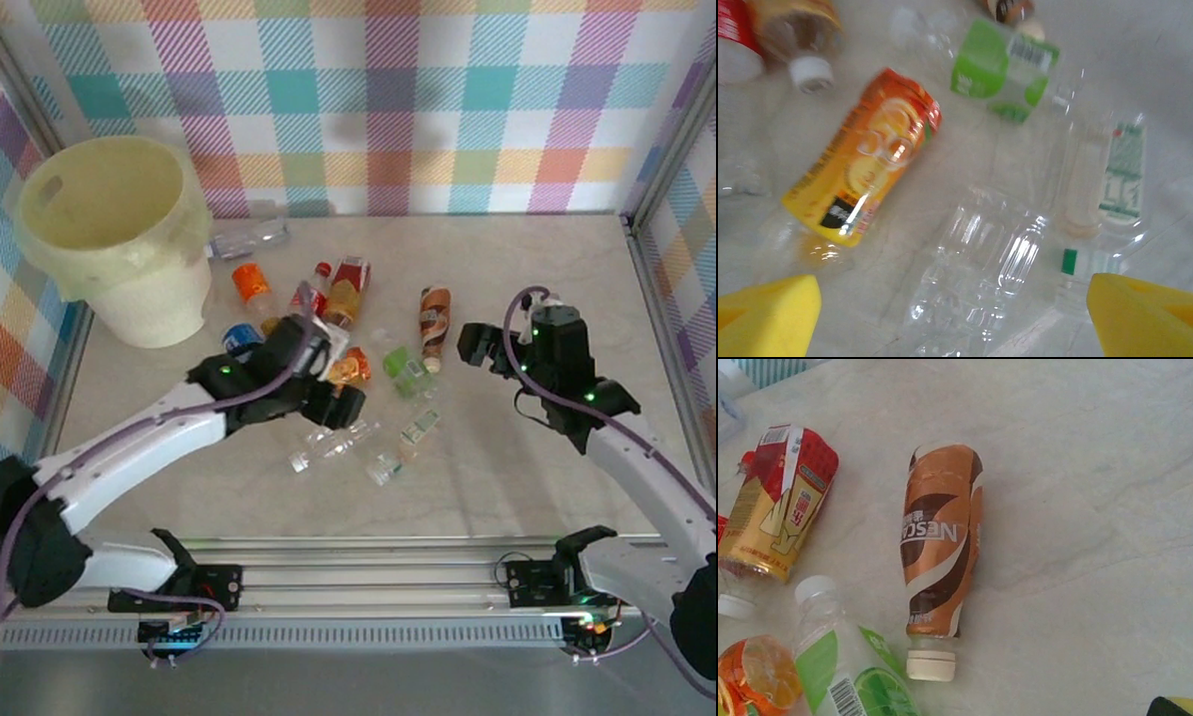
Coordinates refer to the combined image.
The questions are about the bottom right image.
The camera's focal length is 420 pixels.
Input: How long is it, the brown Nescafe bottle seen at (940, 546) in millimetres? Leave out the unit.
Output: 161
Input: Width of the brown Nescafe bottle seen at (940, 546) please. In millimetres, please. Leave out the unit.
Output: 51
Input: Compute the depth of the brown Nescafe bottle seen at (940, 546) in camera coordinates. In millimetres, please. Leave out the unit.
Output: 276
